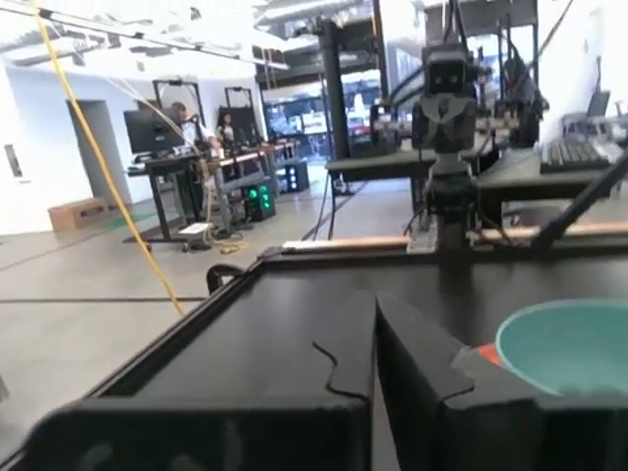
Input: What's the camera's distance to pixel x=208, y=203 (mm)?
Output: 5071 mm
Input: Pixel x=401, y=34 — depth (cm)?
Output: 113.8 cm
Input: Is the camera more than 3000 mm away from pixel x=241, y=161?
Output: yes
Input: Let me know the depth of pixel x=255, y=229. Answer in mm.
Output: 5050 mm
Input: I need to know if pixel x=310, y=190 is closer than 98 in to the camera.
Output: no
